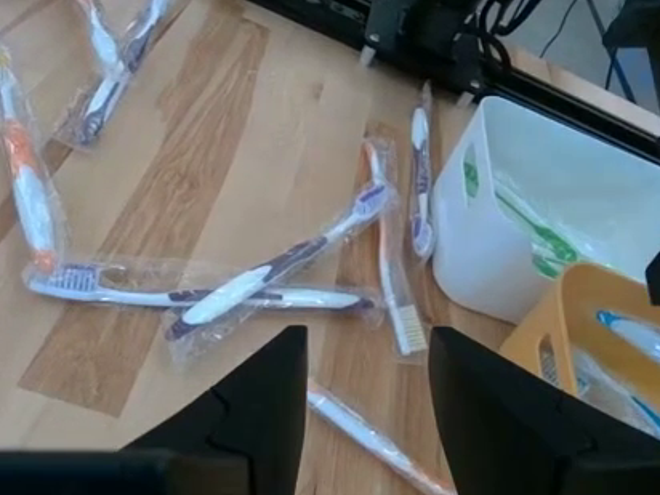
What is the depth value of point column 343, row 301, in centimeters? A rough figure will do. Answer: 31 centimeters
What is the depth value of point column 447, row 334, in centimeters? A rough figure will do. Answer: 10 centimeters
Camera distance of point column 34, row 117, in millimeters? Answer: 314 millimeters
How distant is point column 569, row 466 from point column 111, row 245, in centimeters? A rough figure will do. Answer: 27 centimeters
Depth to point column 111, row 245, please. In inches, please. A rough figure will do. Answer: 11 inches
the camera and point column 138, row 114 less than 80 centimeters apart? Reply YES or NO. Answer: YES
